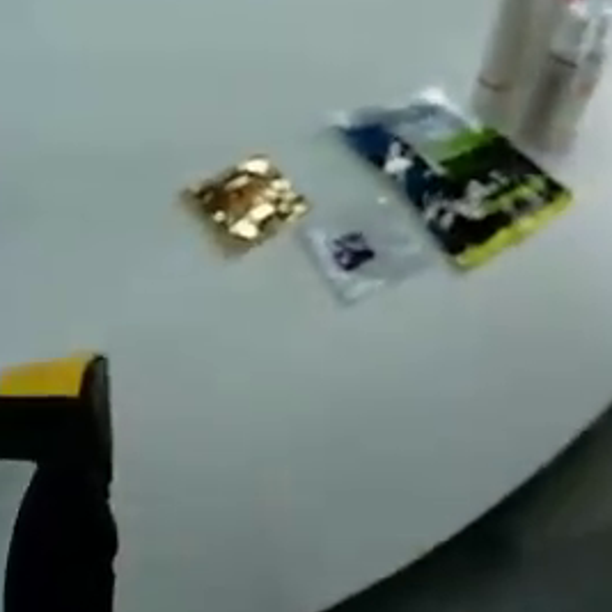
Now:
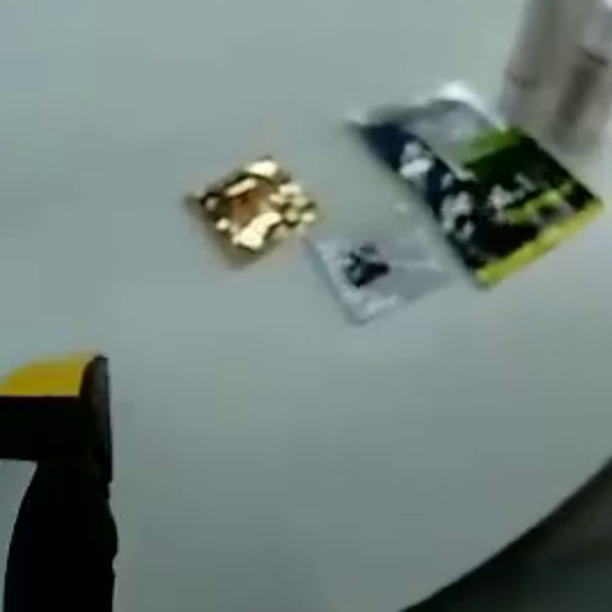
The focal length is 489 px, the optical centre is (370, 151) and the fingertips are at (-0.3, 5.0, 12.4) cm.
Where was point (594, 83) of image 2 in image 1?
[564, 86]
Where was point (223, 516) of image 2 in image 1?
[218, 489]
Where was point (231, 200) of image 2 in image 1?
[227, 194]
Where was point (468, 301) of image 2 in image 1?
[449, 283]
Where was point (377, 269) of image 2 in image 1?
[363, 255]
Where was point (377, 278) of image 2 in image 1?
[364, 263]
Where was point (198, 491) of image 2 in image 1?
[194, 466]
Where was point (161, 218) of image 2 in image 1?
[156, 215]
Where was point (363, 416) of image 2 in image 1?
[353, 387]
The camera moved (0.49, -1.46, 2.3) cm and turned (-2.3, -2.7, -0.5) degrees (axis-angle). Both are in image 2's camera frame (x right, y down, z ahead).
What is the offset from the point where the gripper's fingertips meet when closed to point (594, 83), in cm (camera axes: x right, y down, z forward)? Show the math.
Match in image 1: (564, 86)
Lens distortion: too large to triangulate
Depth ≈ 31.5 cm
Right of the camera ≈ 15.7 cm
Down from the camera ≈ -4.8 cm
Offset = (right, down, depth) - fingertips = (15.7, -4.8, 31.5) - (-0.3, 5.0, 12.4) = (16.0, -9.8, 19.1) cm
Between the fingers? no
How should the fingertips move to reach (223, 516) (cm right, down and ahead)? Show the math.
Match in image 1: (218, 489)
Lens distortion: too large to triangulate
Depth ≈ 15.6 cm
Right of the camera ≈ -6.2 cm
Down from the camera ≈ 15.4 cm
Offset = (right, down, depth) - fingertips = (-6.2, 15.4, 15.6) - (-0.3, 5.0, 12.4) = (-5.9, 10.4, 3.2) cm
Between the fingers? no
